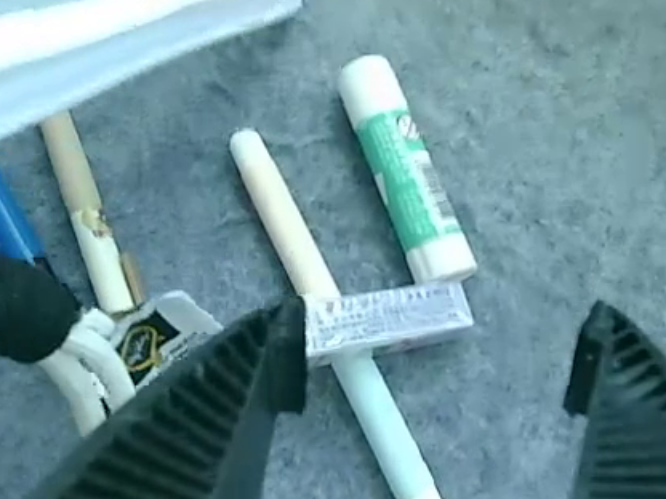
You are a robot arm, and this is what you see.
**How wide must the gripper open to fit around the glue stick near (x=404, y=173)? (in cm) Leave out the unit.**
1.9

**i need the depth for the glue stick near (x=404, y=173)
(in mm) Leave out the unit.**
234

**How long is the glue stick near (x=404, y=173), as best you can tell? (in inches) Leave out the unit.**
3.3

